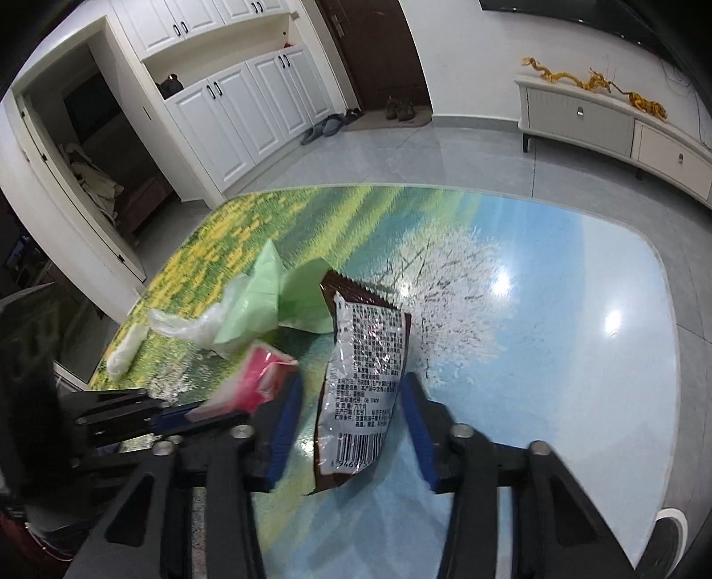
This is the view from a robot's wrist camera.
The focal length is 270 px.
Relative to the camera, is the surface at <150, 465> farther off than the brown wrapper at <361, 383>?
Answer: no
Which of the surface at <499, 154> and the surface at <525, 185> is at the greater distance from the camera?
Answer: That's the surface at <499, 154>.
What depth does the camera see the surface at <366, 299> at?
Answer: About 4.7 inches.
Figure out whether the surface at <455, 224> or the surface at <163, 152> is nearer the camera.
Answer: That's the surface at <455, 224>.
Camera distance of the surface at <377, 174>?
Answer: Around 47.7 inches.
